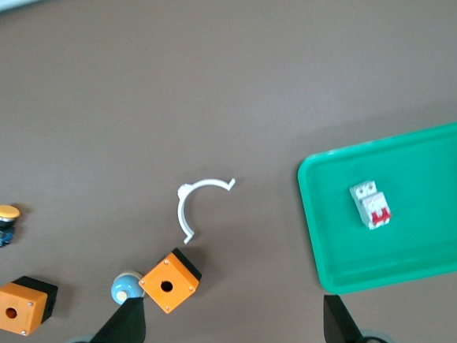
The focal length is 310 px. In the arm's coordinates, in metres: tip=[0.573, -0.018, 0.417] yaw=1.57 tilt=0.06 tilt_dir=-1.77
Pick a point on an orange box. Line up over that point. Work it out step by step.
Orange box: at (172, 280)
Going straight down, the gripper lands at: (259, 199)
Offset right in the image ~ -0.152 m
Offset up in the image ~ -0.135 m
Image right, in the arm's axes = (cos(yaw), sin(yaw)) = (cos(1.57), sin(1.57)) = (0.001, 1.000)
Image up, in the arm's axes = (-sin(yaw), cos(yaw)) = (-1.000, 0.001)
Move = offset right * image right + offset up * image up = -0.152 * (0.001, 1.000) + (-0.135) * (-1.000, 0.001) = (0.135, -0.152) m
Goal = tip + move = (0.573, -0.018) + (0.135, -0.152) = (0.708, -0.170) m
Length of the move = sqrt(0.135**2 + (-0.152)**2) = 0.203 m
Lined up already (within 0.02 m)? 0.203 >= 0.02, so no
